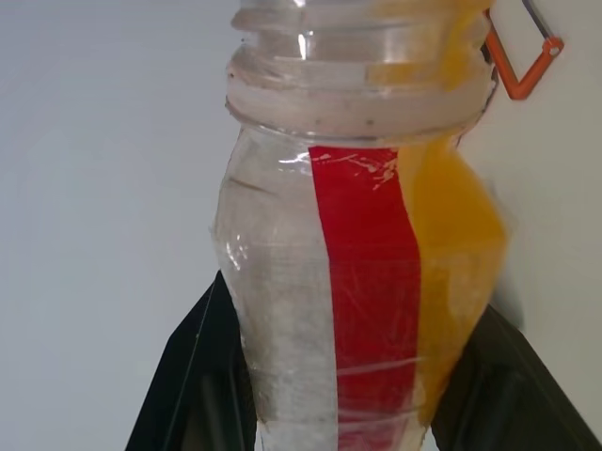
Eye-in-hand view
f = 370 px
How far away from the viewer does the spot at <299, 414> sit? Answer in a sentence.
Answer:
Seen from the camera, the spot at <299, 414> lies at a depth of 2.7 in.
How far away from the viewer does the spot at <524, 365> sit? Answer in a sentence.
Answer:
Seen from the camera, the spot at <524, 365> lies at a depth of 2.4 in.
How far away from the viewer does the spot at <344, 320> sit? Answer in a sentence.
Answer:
Seen from the camera, the spot at <344, 320> lies at a depth of 2.5 in.
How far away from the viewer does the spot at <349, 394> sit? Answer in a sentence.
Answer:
Seen from the camera, the spot at <349, 394> lies at a depth of 2.6 in.
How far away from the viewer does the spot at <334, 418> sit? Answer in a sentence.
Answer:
Seen from the camera, the spot at <334, 418> lies at a depth of 2.7 in.
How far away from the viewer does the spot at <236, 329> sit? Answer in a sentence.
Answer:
Seen from the camera, the spot at <236, 329> lies at a depth of 2.6 in.
